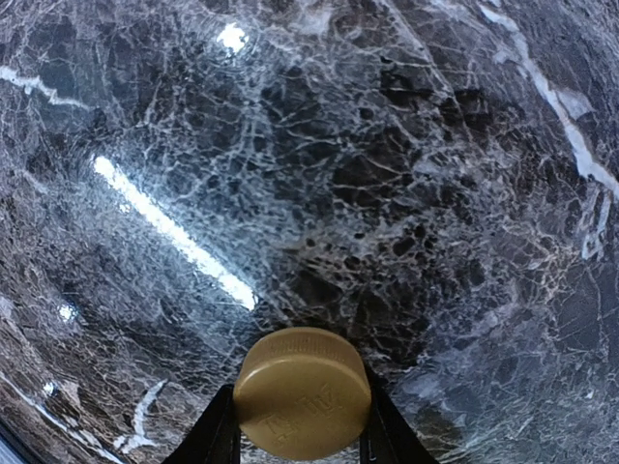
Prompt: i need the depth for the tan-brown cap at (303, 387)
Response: approximately 7.8 centimetres

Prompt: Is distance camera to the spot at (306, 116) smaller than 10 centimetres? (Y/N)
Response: Y

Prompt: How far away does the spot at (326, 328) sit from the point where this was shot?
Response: approximately 9.1 centimetres

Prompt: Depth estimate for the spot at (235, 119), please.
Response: approximately 8.0 centimetres

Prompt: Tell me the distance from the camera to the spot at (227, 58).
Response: approximately 7.7 centimetres

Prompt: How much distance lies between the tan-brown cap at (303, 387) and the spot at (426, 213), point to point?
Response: approximately 5.4 centimetres

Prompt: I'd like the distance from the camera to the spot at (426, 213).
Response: approximately 8.0 centimetres

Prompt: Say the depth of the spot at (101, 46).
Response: approximately 7.9 centimetres

